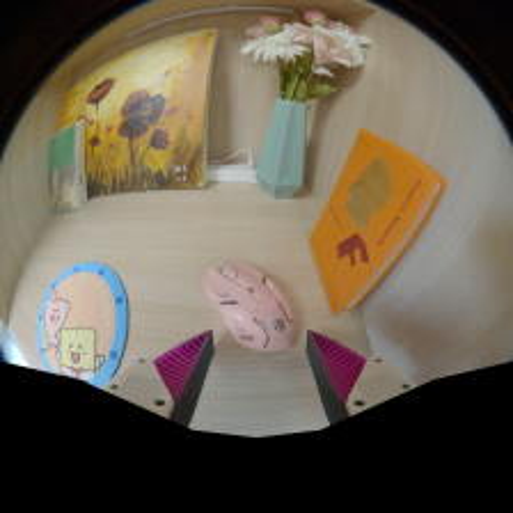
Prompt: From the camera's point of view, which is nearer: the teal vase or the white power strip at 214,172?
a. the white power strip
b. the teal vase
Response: b.

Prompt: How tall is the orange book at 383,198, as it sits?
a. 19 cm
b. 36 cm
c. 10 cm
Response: a.

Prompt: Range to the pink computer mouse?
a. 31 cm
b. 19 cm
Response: b.

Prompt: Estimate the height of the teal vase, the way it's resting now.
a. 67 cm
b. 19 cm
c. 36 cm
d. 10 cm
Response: b.

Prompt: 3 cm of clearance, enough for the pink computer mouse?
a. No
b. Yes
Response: a.

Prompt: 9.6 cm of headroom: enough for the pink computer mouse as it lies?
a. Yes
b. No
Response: a.

